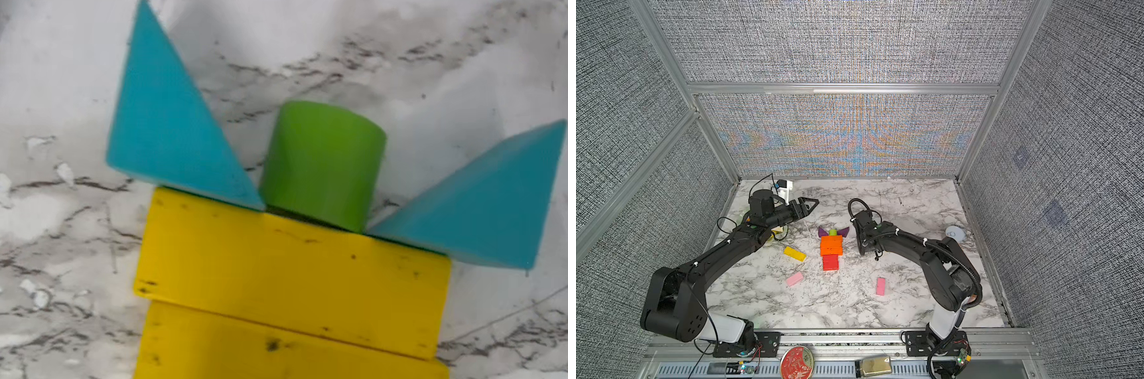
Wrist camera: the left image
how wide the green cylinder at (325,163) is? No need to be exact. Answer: In reality, the green cylinder at (325,163) is 3 cm wide.
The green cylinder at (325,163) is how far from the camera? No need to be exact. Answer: From the lens, the green cylinder at (325,163) is about 13 cm away.
